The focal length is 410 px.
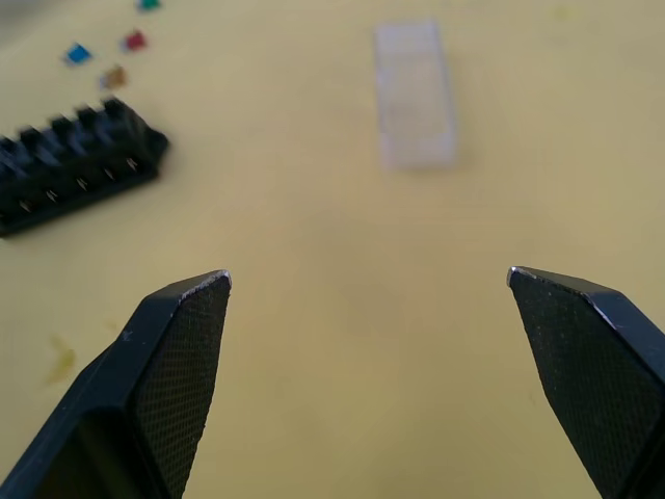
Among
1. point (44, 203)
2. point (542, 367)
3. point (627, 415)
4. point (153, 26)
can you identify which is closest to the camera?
point (627, 415)

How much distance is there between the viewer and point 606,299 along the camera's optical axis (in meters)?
0.072

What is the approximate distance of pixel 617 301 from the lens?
0.235ft

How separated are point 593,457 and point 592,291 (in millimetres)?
29

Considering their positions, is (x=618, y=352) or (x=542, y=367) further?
(x=542, y=367)

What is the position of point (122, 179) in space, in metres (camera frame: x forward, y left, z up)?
(0.222, 0.114, 0.038)

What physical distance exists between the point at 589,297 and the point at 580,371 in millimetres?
14

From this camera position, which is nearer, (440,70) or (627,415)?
(627,415)

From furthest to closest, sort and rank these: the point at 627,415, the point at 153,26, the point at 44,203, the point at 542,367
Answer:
the point at 153,26, the point at 44,203, the point at 542,367, the point at 627,415

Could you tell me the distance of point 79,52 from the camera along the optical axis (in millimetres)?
298

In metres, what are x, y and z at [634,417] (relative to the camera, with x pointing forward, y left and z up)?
(0.061, -0.047, -0.026)

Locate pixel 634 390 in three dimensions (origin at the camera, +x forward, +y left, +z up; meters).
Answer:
(0.061, -0.047, -0.022)

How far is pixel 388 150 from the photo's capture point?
0.661 ft

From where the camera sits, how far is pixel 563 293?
79 mm

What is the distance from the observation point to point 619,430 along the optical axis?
0.210 feet

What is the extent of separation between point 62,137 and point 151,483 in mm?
214

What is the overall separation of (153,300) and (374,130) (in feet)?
0.534

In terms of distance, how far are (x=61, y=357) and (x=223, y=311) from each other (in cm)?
12.7

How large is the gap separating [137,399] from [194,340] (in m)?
0.020

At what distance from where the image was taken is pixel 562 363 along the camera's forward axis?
80 millimetres

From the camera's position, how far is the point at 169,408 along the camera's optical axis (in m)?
0.065

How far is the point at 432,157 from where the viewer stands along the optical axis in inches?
7.70

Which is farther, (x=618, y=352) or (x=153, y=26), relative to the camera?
(x=153, y=26)
